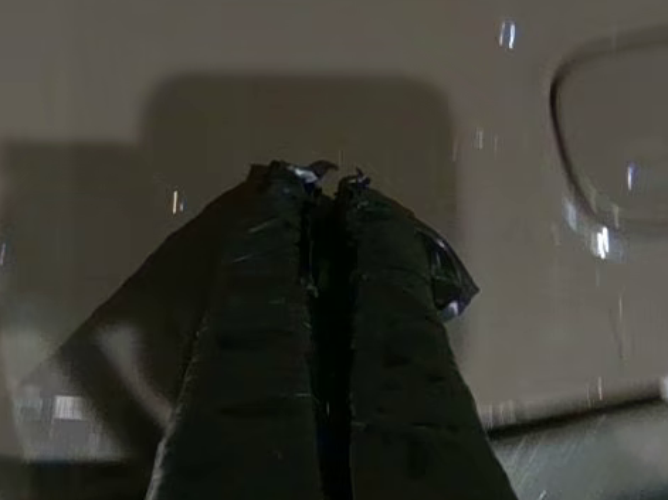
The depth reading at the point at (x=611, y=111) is 16.8 cm.
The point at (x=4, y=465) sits 13.5 cm from the camera.
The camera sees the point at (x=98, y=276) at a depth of 14.1 cm.
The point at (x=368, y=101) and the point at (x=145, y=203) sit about 4.1 cm from each other.
